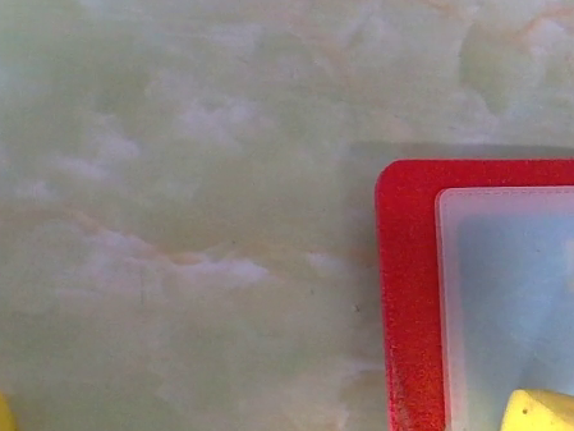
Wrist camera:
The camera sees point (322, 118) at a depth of 4.2 inches.
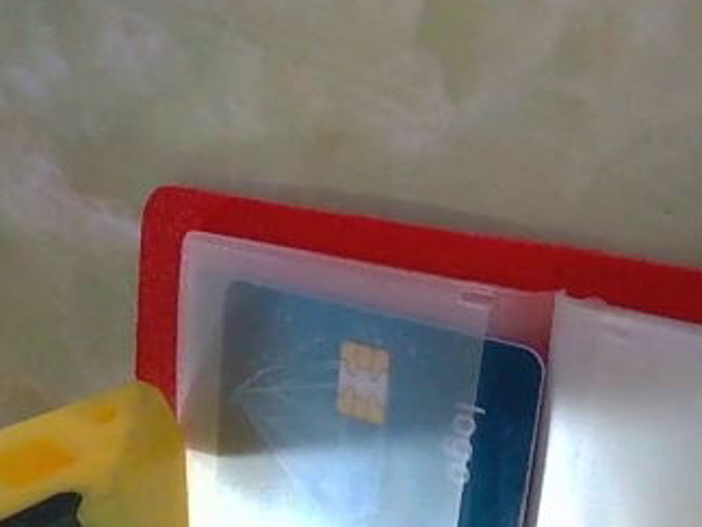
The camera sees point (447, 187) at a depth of 4.7 inches.
